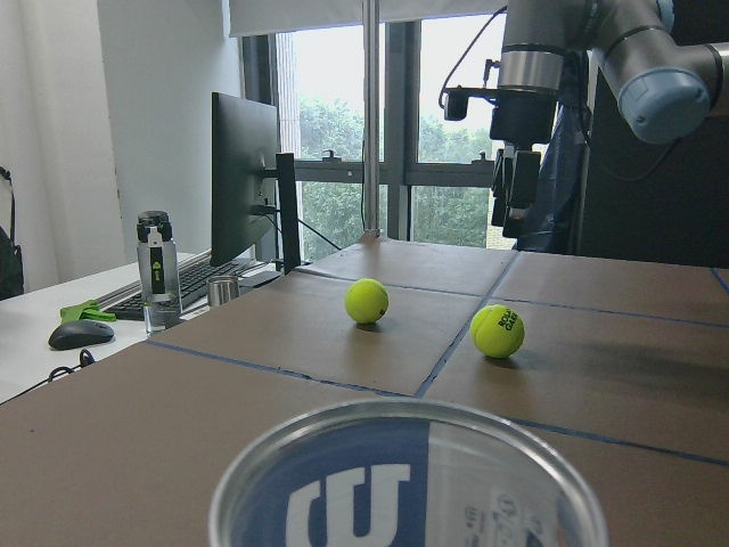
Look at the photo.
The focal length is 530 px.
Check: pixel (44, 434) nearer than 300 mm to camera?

no

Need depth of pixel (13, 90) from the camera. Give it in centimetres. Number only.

220.9

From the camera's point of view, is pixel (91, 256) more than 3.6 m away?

no

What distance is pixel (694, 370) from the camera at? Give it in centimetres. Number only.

64.3

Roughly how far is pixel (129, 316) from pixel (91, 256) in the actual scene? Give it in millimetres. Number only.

1449

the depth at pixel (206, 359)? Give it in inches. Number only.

26.7

